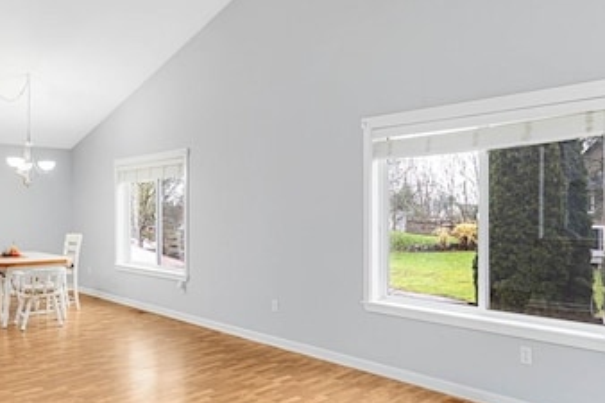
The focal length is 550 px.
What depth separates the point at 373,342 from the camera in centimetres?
453

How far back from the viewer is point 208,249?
20.0 ft

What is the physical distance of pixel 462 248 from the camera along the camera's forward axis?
166 inches

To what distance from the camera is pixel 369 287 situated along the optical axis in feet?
14.9

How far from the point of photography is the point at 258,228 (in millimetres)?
5491

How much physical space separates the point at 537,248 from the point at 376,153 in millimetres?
1421

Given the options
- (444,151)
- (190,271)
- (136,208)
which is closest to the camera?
(444,151)

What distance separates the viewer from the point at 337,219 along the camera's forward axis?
4784mm

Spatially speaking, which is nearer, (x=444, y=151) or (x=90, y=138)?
(x=444, y=151)

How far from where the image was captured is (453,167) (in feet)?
13.9

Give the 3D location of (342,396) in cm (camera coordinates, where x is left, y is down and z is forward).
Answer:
(-27, 137, 396)

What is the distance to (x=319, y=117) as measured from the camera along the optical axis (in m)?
4.92

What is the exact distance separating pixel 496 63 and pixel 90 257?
677cm

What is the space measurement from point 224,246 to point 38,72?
2.98 meters

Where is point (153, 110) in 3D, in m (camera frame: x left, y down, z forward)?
(1.94, -1.18, 6.92)

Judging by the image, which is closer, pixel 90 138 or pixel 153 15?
pixel 153 15

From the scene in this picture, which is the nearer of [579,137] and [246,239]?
[579,137]

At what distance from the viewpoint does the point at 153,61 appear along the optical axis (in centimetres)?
651

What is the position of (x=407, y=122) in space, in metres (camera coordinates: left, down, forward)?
(-0.80, -0.62, 4.27)

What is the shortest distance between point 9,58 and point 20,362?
318 centimetres

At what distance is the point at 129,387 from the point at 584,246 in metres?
3.29

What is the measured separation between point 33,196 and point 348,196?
19.6 feet

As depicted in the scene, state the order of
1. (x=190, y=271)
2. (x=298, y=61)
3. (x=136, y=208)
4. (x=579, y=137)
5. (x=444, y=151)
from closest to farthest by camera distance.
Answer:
1. (x=579, y=137)
2. (x=444, y=151)
3. (x=298, y=61)
4. (x=190, y=271)
5. (x=136, y=208)
